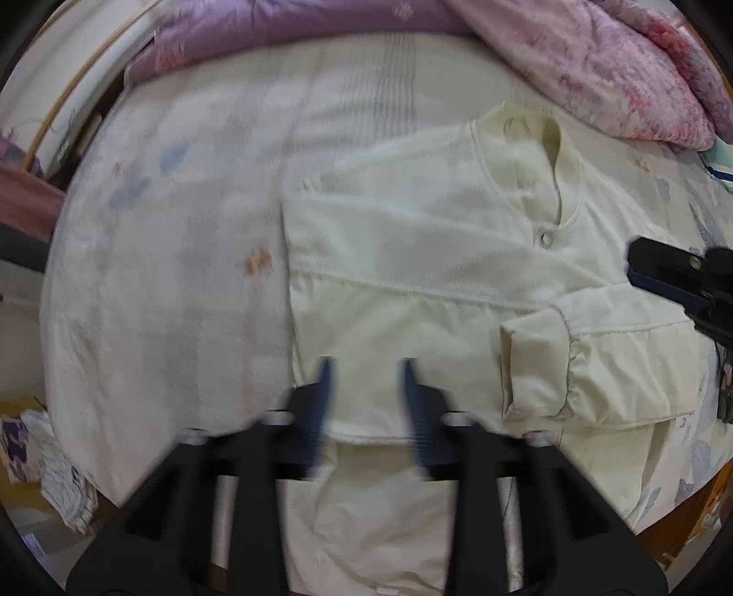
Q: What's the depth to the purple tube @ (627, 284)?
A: The camera can't see the purple tube from here.
Q: Locate a bed and estimate the distance from the camera (centimetres).
A: (183, 229), 28.4 centimeters
Q: Please report the distance between the lens and the cream jacket @ (412, 256).
A: Depth: 25.1 centimeters.
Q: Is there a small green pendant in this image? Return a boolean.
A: False
Q: dist pixel (178, 197) to pixel (338, 410)?
A: I'd say 32.6 centimeters.
